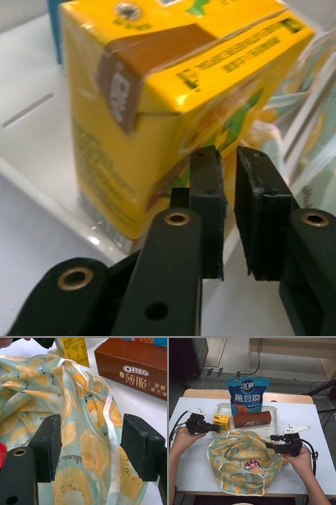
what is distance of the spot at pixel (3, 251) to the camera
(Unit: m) 0.149 metres.
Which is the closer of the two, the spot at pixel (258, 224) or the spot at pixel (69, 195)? The spot at pixel (258, 224).
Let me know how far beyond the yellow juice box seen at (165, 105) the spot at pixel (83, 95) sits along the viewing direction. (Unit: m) 0.022 metres.
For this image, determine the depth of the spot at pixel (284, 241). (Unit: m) 0.076 metres.
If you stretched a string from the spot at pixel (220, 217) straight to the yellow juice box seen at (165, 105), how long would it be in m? 0.030 metres.
